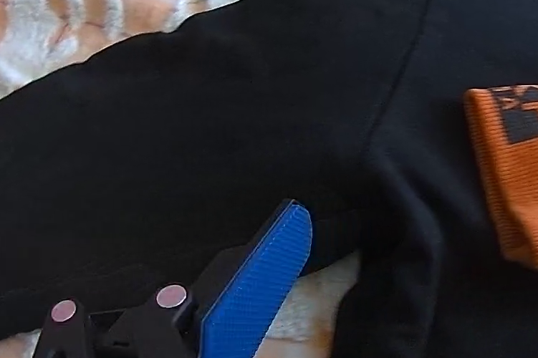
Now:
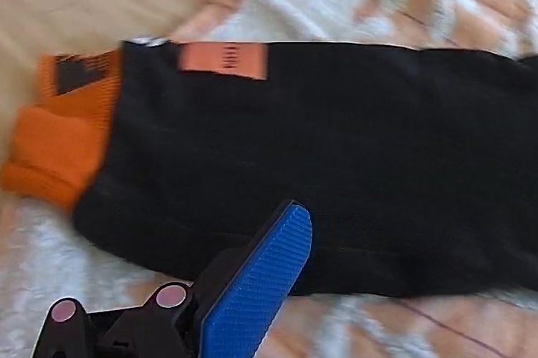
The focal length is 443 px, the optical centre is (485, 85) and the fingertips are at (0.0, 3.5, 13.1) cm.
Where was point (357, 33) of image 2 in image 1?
[50, 64]
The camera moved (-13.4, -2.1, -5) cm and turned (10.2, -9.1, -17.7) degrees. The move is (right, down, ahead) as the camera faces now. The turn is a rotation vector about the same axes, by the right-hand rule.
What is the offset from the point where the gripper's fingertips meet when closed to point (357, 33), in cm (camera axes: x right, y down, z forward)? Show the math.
In image 1: (50, 64)
Lens distortion: too large to triangulate
Depth by eye: about 24.6 cm
Right of the camera: about -7.4 cm
Down from the camera: about -3.0 cm
From the fingertips = (right, down, depth) - fingertips = (-7.4, -3.0, 24.6) - (0.0, 3.5, 13.1) = (-7.4, -6.5, 11.5) cm
Between the fingers? no
